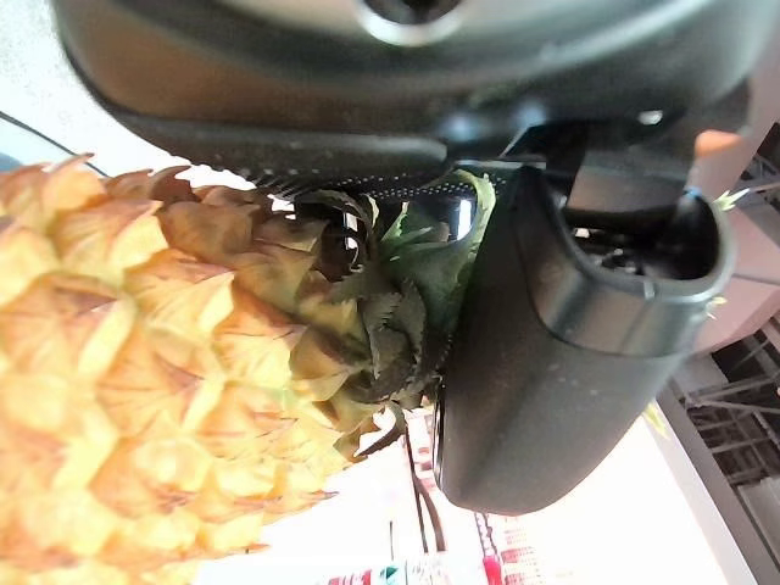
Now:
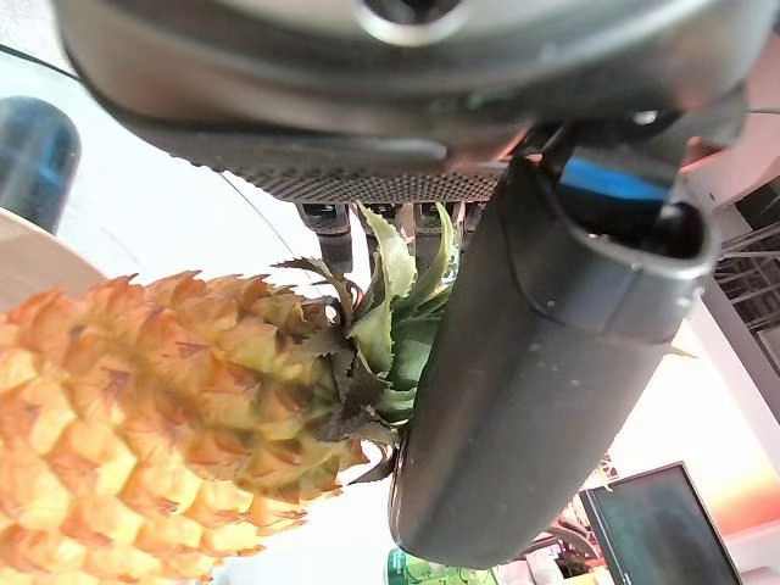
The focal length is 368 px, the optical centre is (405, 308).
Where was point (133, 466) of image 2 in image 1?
moved
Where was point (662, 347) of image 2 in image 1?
on the gripper
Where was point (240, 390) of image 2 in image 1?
moved
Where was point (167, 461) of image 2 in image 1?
moved
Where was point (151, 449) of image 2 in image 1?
moved
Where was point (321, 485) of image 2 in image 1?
moved
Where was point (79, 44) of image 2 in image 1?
on the gripper
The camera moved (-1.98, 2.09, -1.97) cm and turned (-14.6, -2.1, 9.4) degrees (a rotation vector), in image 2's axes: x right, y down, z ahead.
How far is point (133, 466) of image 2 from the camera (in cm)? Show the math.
Match in image 1: it moved, so can't triangulate
Depth: about 7.8 cm
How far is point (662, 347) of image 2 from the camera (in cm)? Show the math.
Match in image 1: it moves with the camera, so can't triangulate
Depth: about 5.6 cm
